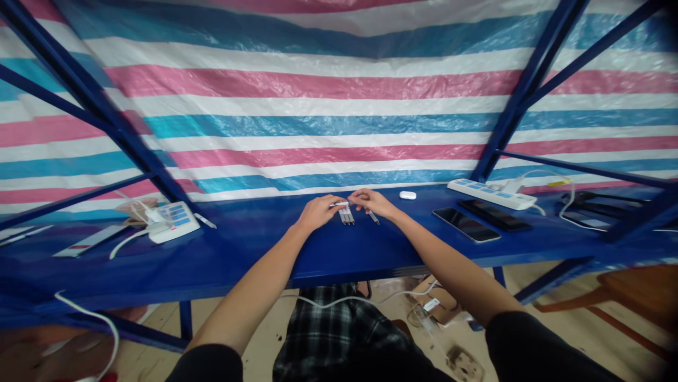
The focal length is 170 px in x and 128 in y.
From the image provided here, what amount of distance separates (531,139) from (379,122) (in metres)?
0.57

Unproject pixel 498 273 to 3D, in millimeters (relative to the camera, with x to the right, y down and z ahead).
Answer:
(634, 431, 657)

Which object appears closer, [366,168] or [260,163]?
[260,163]

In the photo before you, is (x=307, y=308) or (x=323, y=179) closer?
(x=307, y=308)

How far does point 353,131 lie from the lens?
1.854 ft

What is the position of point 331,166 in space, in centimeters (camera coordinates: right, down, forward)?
(-2.6, -12.4, 62.3)

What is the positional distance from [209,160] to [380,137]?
0.60 metres

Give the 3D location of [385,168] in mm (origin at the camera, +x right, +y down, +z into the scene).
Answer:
(192, -127, 676)

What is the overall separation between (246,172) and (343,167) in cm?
35.7

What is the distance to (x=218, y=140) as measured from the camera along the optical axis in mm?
516

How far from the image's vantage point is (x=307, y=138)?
1.829 ft

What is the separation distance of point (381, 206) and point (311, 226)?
174 mm

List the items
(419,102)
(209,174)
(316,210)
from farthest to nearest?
(209,174) → (419,102) → (316,210)

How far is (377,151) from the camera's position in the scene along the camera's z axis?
620mm

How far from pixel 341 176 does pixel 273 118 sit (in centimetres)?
33.3

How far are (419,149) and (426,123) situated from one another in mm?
118

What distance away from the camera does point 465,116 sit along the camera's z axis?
55.1cm

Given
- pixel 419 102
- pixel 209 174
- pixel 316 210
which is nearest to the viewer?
pixel 316 210

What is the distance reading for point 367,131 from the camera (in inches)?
22.59

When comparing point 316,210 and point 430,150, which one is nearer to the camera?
point 316,210

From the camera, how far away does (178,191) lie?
59.8 cm

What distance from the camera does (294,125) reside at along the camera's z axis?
0.52m

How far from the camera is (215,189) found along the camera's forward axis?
0.63m
